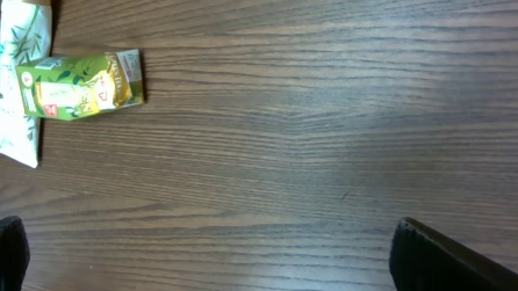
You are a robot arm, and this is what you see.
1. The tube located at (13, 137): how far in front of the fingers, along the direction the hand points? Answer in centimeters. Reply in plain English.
In the gripper's forward direction, the gap from the tips to the tube located at (13, 137) measures 30 cm.
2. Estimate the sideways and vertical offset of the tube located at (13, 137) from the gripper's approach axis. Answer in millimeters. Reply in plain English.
In the gripper's frame, pointing the fingers straight at the tube located at (13, 137) calls for a shift of 226 mm left and 148 mm down.
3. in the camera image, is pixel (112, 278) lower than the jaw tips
Yes.
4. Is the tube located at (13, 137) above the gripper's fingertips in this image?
Yes.
